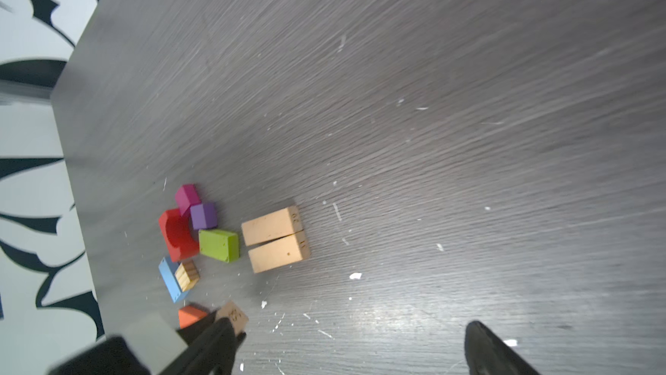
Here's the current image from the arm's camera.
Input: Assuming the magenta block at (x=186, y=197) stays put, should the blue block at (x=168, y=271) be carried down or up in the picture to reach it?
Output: Up.
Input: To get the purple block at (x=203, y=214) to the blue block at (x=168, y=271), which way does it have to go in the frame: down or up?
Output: Down.
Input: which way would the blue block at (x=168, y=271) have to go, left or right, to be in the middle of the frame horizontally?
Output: Right.
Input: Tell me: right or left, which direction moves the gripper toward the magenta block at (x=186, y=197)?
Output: Left.
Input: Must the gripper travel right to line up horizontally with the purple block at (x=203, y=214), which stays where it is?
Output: No.
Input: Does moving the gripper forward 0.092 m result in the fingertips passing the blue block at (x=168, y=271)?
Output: No.
